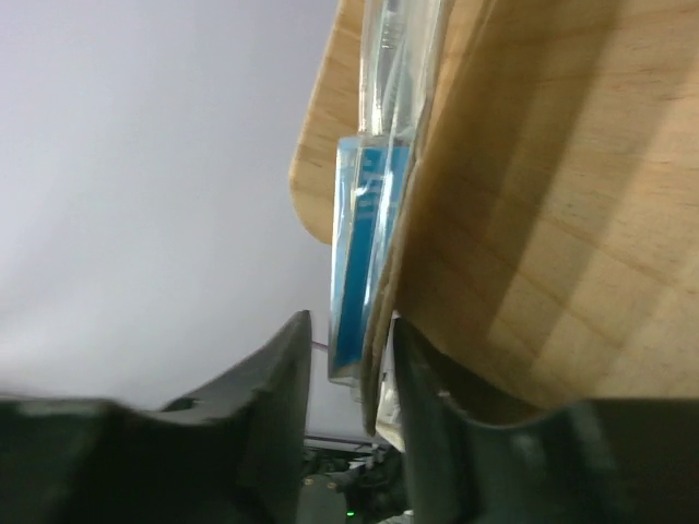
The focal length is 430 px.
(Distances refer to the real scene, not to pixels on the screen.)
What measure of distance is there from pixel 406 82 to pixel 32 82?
23.94 inches

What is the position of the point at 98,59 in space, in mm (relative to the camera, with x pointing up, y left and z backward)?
(251, 309, -512)

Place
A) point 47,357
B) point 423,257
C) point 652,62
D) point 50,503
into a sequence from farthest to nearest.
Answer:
1. point 47,357
2. point 423,257
3. point 652,62
4. point 50,503

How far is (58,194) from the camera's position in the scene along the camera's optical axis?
58.2cm

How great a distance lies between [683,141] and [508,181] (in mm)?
51

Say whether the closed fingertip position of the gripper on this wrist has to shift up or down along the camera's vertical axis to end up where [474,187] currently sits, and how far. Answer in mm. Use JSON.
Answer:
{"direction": "up", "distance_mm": 46}

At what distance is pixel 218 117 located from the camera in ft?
1.847

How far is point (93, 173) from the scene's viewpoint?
57.4 cm

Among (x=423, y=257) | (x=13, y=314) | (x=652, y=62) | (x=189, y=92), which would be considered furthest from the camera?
(x=13, y=314)

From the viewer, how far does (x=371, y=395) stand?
123 millimetres

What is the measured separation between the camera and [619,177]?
9.0 cm

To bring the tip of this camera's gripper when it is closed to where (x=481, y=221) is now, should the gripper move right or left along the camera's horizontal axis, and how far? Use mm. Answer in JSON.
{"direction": "right", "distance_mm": 43}

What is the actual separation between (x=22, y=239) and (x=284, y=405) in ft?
2.300

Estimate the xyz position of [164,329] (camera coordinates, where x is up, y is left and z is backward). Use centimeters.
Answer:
(-10.4, 31.4, -70.7)

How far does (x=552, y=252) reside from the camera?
0.105m

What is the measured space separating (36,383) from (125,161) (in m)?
0.443

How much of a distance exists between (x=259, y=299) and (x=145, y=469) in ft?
2.246

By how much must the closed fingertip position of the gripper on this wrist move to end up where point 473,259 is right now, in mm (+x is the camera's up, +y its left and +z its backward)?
(22, -40, 11)

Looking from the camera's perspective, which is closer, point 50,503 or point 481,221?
point 50,503

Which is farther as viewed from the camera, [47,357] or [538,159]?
[47,357]

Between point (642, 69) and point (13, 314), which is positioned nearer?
point (642, 69)

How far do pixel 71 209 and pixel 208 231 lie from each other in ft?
0.609

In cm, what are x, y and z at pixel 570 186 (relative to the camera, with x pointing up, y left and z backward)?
(2.0, -5.3, -10.4)

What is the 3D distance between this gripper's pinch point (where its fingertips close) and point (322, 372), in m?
0.685

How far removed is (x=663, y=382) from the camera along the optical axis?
0.073m

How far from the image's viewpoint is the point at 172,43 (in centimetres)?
51.4

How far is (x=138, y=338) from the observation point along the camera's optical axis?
70.8 cm
